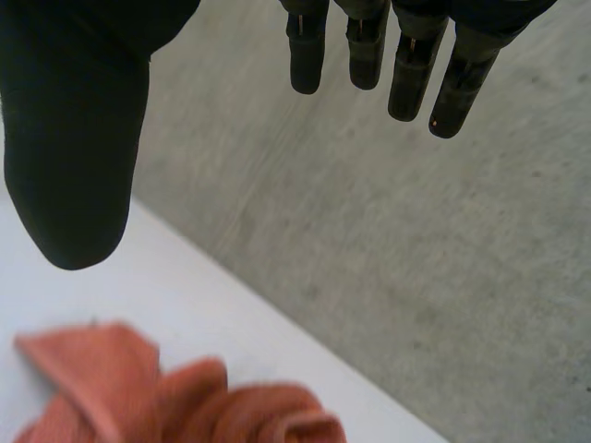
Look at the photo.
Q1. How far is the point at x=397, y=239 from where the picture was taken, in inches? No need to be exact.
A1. The camera is 25in from the point at x=397, y=239.

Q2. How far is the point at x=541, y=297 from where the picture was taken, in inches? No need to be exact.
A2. The camera is 22in from the point at x=541, y=297.

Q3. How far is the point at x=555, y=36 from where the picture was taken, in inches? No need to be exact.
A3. The camera is 21in from the point at x=555, y=36.

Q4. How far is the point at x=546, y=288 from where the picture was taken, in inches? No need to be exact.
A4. The camera is 22in from the point at x=546, y=288.

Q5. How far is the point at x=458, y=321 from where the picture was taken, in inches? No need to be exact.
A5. The camera is 24in from the point at x=458, y=321.

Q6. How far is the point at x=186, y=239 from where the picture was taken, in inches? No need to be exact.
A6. The camera is 30in from the point at x=186, y=239.

